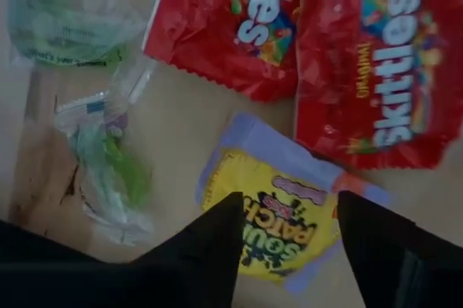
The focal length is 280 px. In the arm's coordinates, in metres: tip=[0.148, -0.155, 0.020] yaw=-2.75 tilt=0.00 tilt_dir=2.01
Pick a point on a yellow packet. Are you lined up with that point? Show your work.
Yellow packet: at (273, 224)
Spot straight below the gripper: (286, 200)
Offset right in the picture ≈ -0.006 m
Offset up in the picture ≈ -0.012 m
Picture right, in the arm's axes = (cos(yaw), sin(yaw)) = (cos(-2.75), sin(-2.75)) = (-0.924, -0.382)
Picture up, in the arm's axes = (-sin(yaw), cos(yaw)) = (0.382, -0.924)
Move = offset right × picture right + offset up × picture up = -0.006 × (-0.924, -0.382) + (-0.012) × (0.382, -0.924) = (0.001, 0.013) m
New position = tip + move = (0.148, -0.155) + (0.001, 0.013) = (0.149, -0.142) m
Distance to move = √(0.001² + 0.013²) = 0.013 m
Lined up (within 0.02 m)? 0.013 < 0.02, so yes
